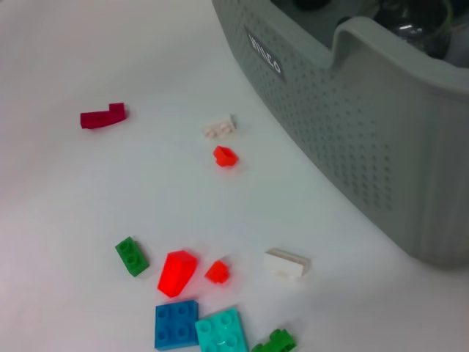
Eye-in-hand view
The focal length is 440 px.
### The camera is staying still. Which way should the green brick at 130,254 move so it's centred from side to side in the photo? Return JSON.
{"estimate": "right"}

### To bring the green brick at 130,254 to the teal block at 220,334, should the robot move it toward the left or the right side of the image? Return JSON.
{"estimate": "right"}

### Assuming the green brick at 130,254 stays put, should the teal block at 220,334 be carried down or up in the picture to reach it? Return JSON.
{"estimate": "up"}

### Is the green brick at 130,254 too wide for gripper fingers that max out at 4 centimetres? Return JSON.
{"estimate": false}

